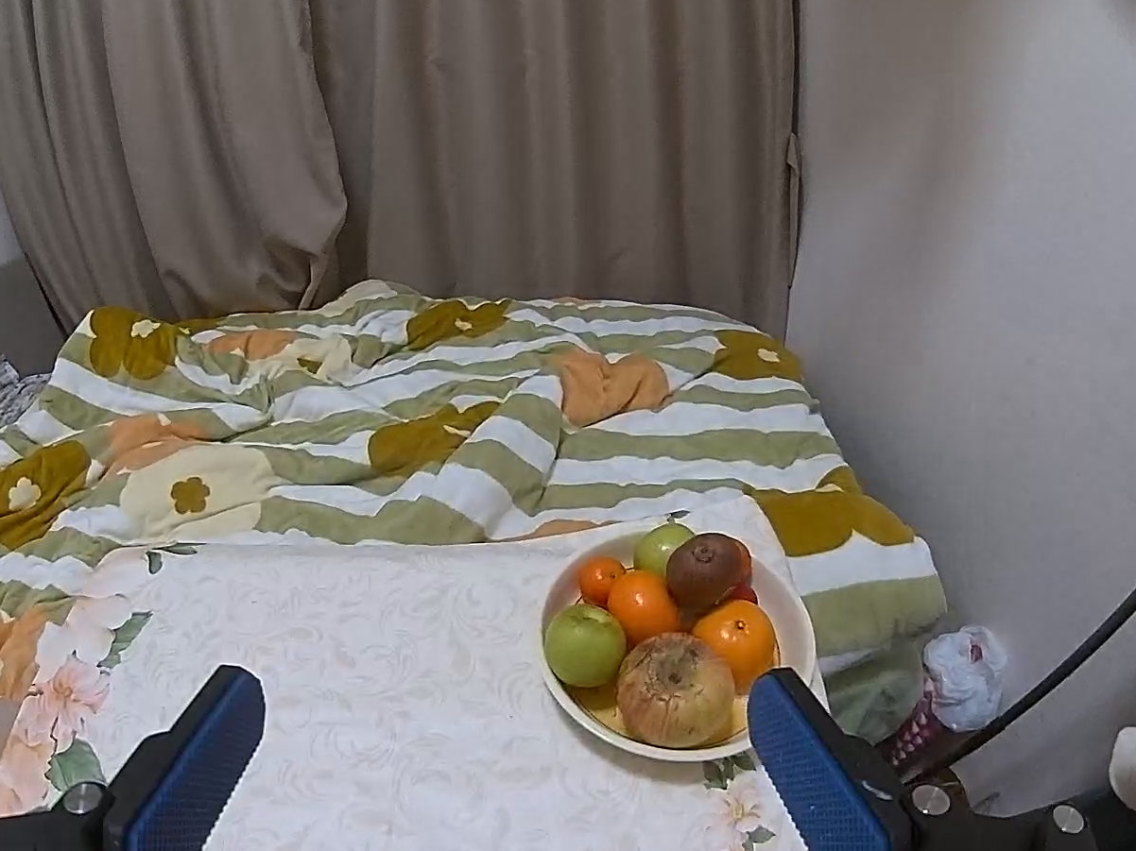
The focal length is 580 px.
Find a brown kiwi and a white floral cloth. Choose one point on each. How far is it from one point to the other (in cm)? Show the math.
Brown kiwi: at (706, 570), depth ≈ 35.5 cm
White floral cloth: at (425, 755), depth ≈ 35.6 cm
Gap across the image ≈ 21.8 cm
Depth gap = 35.6 - 35.5 = 0.1 cm
Distance = √(gap across the image² + depth gap²) = √(21.8² + 0.1²) = 21.8 cm
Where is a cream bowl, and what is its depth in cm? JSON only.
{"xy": [794, 613], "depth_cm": 38.6}
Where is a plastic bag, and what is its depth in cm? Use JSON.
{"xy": [964, 670], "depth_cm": 61.7}
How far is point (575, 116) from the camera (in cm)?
112.6
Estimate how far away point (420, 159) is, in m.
1.22
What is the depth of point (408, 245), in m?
1.38
